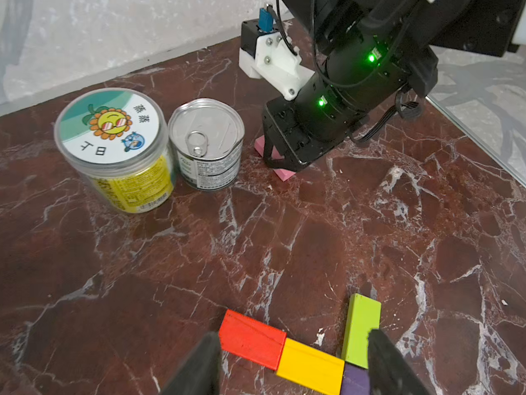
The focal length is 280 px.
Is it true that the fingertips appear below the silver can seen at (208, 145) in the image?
yes
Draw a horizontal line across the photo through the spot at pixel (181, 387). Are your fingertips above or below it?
above
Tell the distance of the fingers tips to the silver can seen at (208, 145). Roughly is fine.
23 cm
